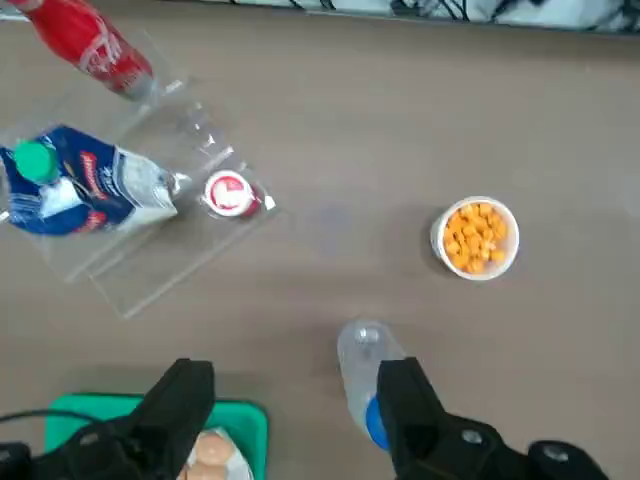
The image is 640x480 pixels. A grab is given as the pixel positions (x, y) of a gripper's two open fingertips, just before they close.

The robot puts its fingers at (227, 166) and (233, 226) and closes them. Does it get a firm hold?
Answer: Yes

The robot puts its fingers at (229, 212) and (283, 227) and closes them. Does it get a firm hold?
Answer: No

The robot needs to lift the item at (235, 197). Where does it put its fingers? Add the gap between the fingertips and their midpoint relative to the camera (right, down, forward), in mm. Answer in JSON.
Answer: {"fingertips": [[225, 222], [241, 168]], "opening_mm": 75, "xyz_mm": [-120, -65, 517]}

